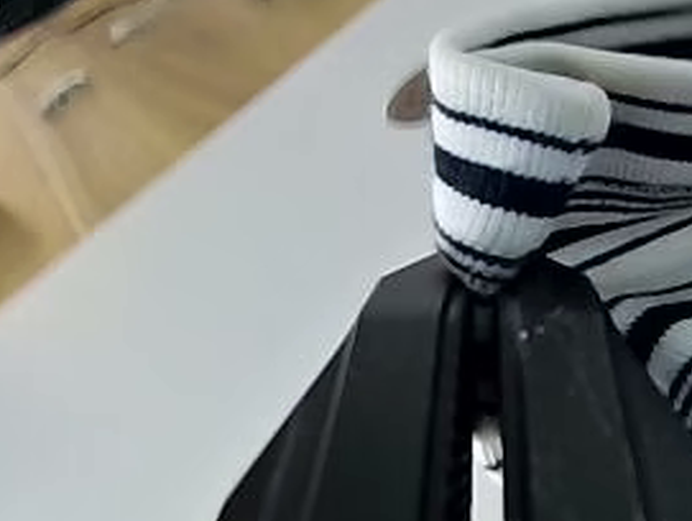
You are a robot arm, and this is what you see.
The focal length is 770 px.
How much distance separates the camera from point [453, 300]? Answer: Around 7.8 centimeters.
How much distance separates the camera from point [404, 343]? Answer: Around 7.3 centimeters.
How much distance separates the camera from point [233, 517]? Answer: Around 6.6 centimeters.
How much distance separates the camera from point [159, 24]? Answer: Around 63.8 centimeters.
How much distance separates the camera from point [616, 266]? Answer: Around 10.1 centimeters.
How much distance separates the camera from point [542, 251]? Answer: Around 8.1 centimeters.
